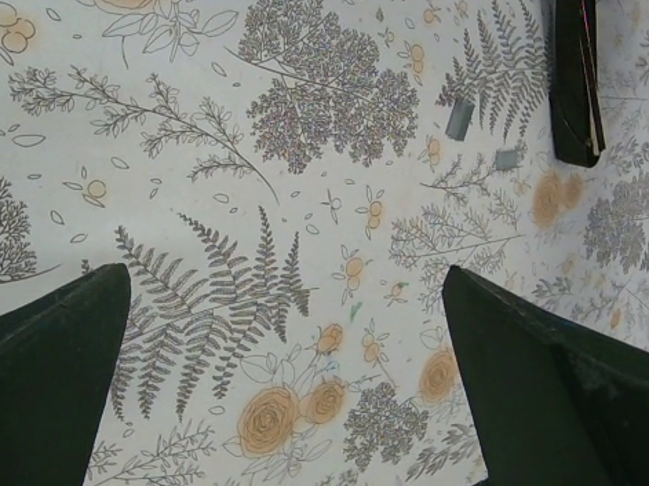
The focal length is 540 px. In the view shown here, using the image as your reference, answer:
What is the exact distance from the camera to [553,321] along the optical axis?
0.106m

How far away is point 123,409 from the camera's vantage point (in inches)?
9.57

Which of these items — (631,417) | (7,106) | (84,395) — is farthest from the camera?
(7,106)

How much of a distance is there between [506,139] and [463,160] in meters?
0.051

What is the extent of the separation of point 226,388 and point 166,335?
0.049m

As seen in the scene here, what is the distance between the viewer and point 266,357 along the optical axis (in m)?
0.291

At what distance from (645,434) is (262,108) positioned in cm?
22.0

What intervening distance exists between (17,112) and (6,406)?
0.475ft

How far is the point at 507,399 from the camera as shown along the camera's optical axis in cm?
11.2

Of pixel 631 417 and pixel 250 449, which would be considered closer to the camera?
pixel 631 417

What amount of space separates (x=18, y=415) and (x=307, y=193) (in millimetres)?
210

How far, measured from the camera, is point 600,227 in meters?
0.519

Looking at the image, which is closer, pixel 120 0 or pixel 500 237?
pixel 120 0

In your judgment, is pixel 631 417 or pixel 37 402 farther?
pixel 37 402

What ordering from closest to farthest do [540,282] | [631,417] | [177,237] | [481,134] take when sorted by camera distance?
1. [631,417]
2. [177,237]
3. [481,134]
4. [540,282]

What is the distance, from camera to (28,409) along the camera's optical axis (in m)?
0.092

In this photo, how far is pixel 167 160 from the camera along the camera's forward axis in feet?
0.764

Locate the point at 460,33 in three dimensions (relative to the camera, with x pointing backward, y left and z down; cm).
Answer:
(-34.1, -8.7, -13.3)

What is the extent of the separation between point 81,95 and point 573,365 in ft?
0.638

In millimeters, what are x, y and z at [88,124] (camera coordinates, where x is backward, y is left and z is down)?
(-208, 94, -47)

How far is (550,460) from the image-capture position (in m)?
0.095

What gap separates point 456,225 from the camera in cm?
37.6

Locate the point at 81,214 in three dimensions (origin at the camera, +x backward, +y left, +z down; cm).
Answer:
(-21.4, 9.9, -1.2)
